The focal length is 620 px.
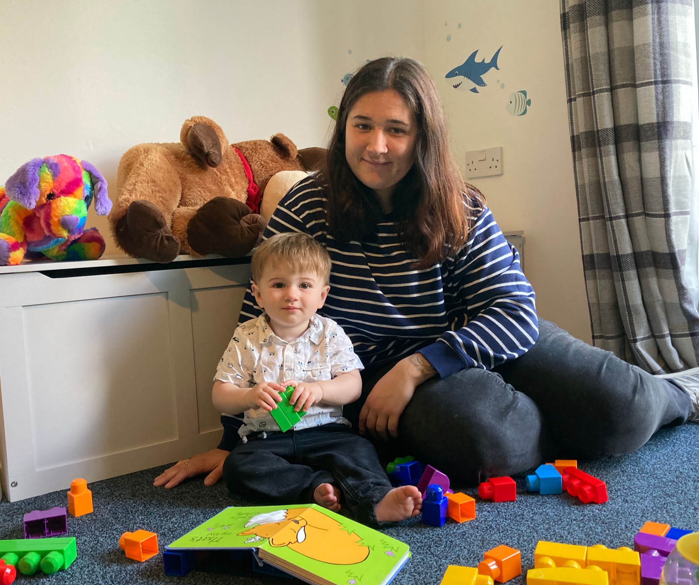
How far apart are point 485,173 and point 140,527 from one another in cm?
166

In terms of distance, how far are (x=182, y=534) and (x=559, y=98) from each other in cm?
168

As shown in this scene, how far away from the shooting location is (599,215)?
1.76m

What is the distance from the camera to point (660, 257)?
167 cm

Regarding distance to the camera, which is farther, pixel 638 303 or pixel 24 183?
pixel 638 303

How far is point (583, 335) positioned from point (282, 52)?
4.37ft

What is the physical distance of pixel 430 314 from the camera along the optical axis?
1264 millimetres

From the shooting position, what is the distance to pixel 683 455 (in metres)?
1.22

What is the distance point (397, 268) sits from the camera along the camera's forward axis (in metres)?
1.26

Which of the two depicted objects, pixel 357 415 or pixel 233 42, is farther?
pixel 233 42

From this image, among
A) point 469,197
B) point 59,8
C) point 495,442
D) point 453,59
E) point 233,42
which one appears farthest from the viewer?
point 453,59

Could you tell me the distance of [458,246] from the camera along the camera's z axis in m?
1.25

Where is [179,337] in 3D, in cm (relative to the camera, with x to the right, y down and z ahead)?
(-37, 10, 135)

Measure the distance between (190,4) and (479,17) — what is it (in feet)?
3.27

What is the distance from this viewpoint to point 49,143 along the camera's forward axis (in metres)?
1.57

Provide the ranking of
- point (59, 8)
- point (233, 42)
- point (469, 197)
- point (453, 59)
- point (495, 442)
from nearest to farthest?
point (495, 442), point (469, 197), point (59, 8), point (233, 42), point (453, 59)

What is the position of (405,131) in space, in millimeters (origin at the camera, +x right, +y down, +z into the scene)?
(109, -310, 1197)

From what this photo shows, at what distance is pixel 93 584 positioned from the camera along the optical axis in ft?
2.75

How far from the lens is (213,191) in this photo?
157 centimetres

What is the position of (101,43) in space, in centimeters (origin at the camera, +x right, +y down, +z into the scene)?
(-66, -66, 165)

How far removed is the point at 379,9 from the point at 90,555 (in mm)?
2010

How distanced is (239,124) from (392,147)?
0.87 meters
